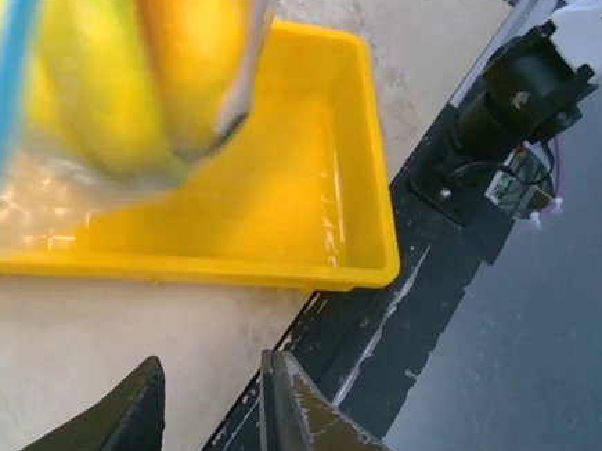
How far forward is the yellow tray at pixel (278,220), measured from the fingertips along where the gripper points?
29.4 cm.
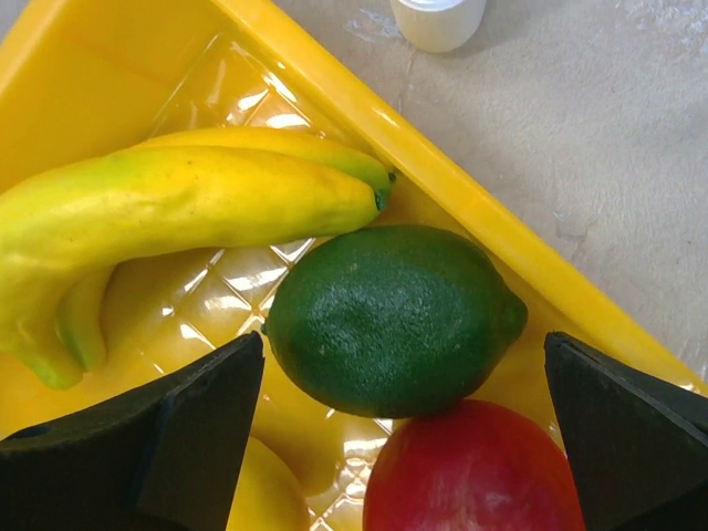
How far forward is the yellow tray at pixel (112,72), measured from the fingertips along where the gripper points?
8.9 cm.
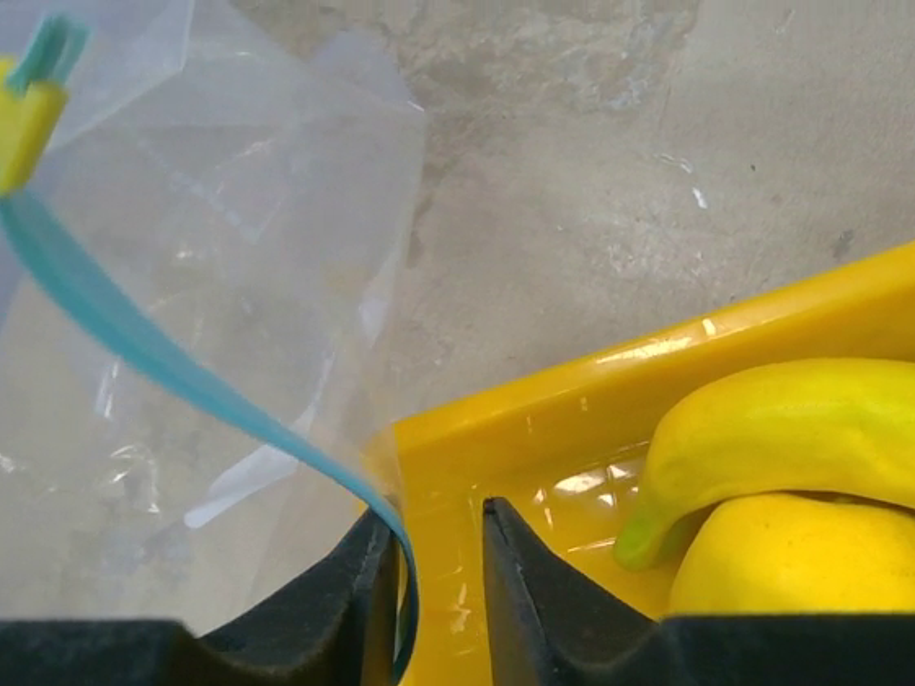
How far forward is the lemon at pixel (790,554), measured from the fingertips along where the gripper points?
0.7 cm.
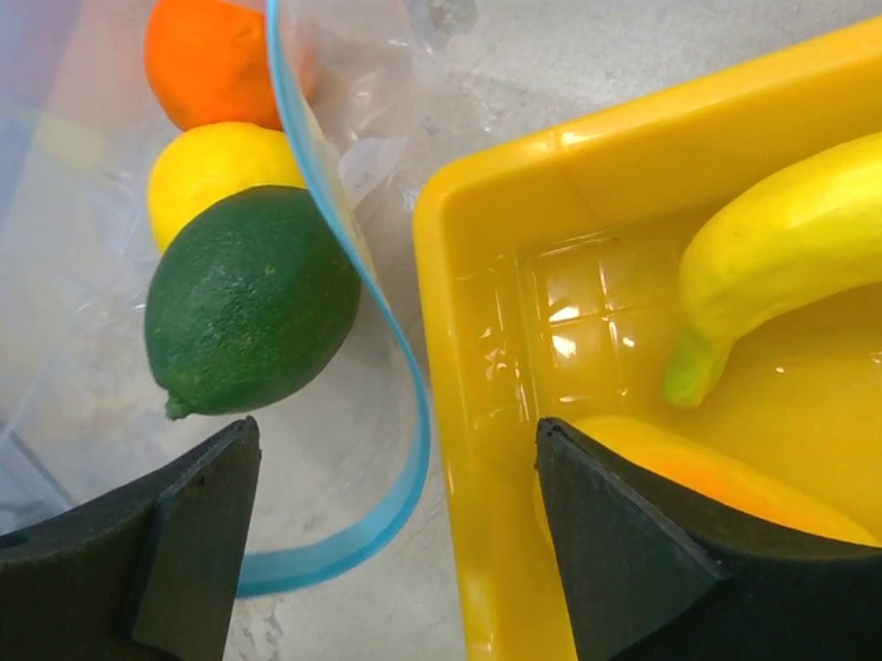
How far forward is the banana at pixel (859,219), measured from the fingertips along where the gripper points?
2.6 cm.
